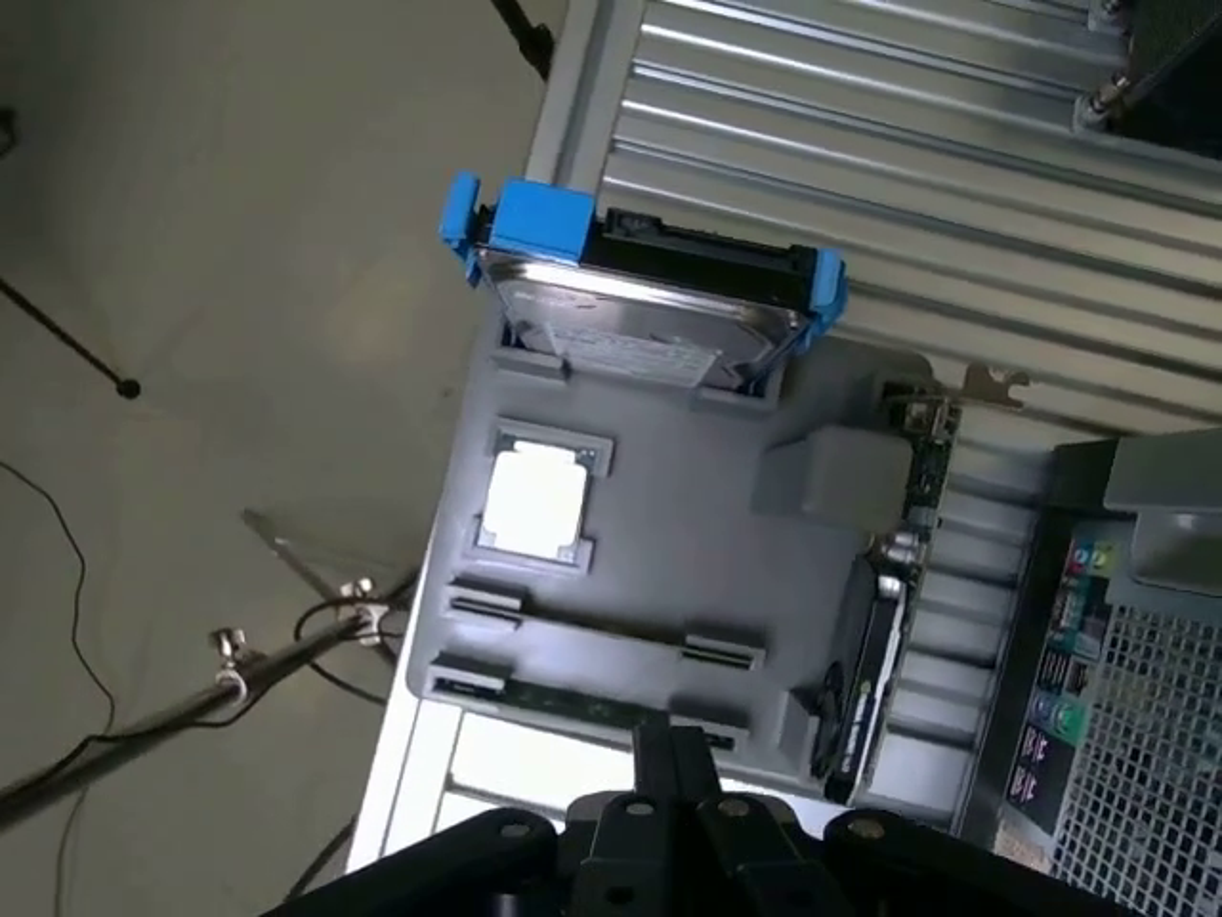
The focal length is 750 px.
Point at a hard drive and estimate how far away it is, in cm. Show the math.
Location: (621, 295)
Edges: (456, 254), (813, 336)
Apparent size = √((813 − 456)² + (336 − 254)²) = 366 px
Physical size ≈ 11.2 cm
Distance from the camera = focal length × physical size ÷ apparent size = 750 × 11.2 ÷ 366 = 23.0 cm
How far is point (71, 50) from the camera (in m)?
1.31
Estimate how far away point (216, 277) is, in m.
1.27
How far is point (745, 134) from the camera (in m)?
0.37
